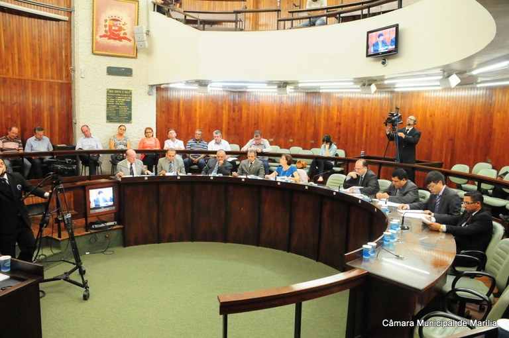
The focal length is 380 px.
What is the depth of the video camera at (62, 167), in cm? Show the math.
Opposite edges: (48, 166), (76, 166)
Actual size across the line of sight ≈ 37.3 cm
Apparent size = 76 - 48 = 28 px
Distance = focal length * actual size / apparent size = 380 * 37.3 / 28 = 506.2 cm
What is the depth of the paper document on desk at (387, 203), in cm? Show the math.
Opposite edges: (374, 201), (402, 204)
Actual size across the line of sight ≈ 36.1 cm
Apparent size = sqrt((402 - 374)^2 + (204 - 201)^2) = 28 px
Distance = focal length * actual size / apparent size = 380 * 36.1 / 28 = 489.9 cm
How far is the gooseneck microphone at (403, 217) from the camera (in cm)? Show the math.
Opposite edges: (403, 213), (407, 230)
Actual size across the line of sight ≈ 17.8 cm
Apparent size = sqrt((407 - 403)^2 + (230 - 213)^2) = 17 px
Distance = focal length * actual size / apparent size = 380 * 17.8 / 17 = 397.9 cm
